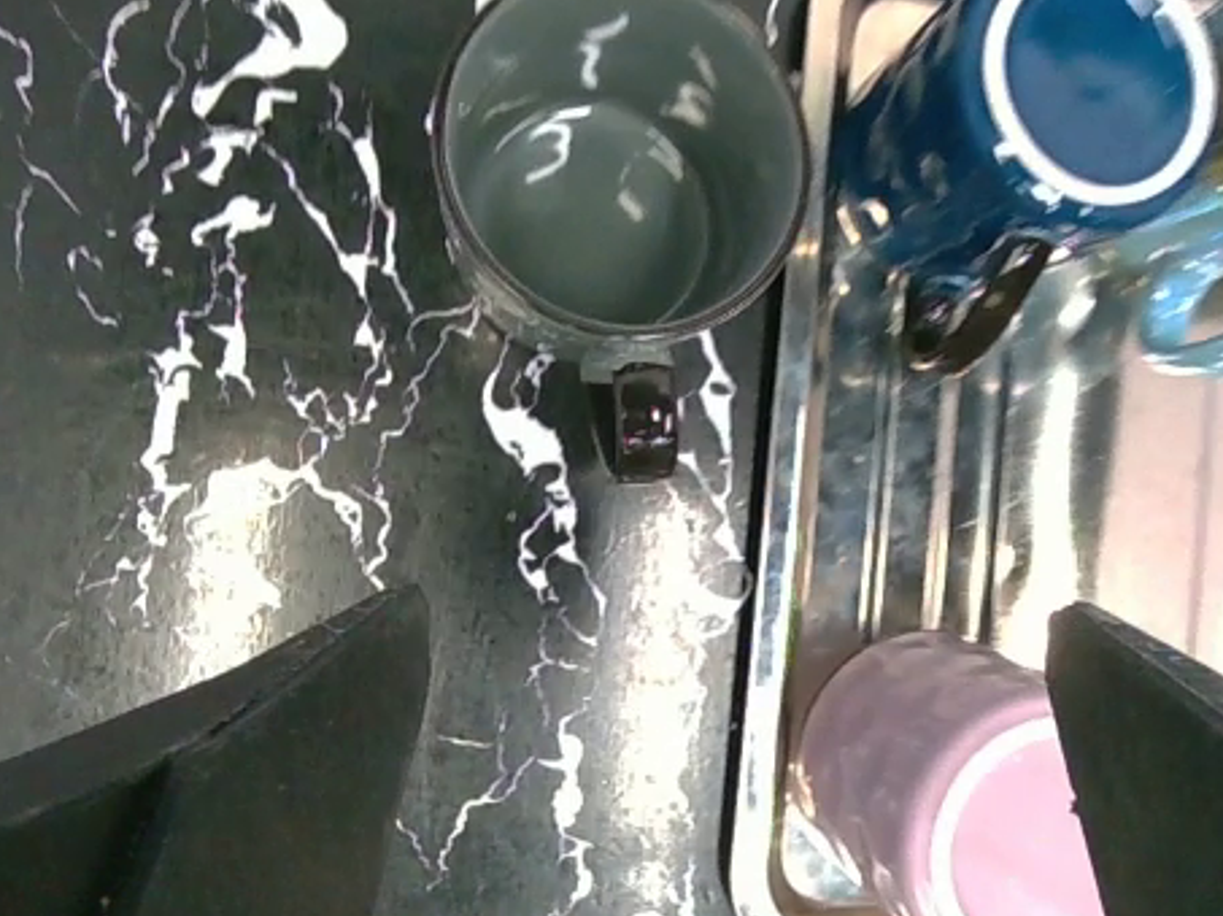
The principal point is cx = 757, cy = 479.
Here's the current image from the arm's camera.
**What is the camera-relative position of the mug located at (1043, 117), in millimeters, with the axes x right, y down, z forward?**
[76, -96, 279]

